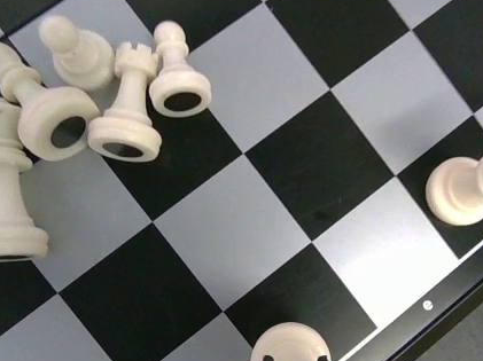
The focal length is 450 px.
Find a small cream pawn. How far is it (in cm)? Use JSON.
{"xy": [181, 89], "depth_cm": 11.2}
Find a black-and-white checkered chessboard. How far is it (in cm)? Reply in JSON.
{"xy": [359, 70], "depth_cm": 13.1}
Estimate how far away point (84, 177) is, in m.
0.121
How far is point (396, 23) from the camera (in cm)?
13.3
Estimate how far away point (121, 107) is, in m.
0.112
